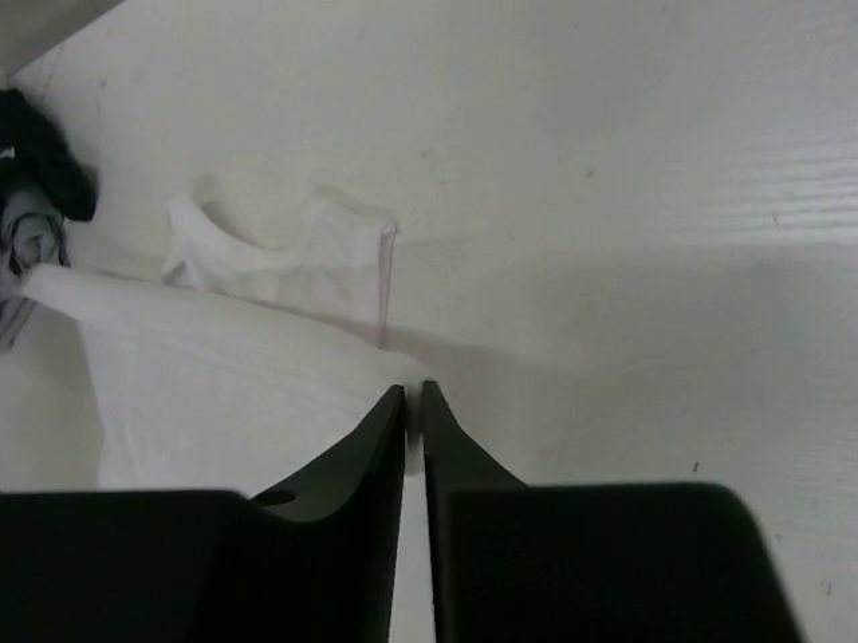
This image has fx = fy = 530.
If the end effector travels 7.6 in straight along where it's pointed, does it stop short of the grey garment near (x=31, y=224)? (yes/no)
Yes.
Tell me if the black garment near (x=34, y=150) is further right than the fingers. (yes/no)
No.
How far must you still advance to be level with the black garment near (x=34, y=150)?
26.5 cm.
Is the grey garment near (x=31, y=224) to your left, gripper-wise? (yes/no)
Yes.
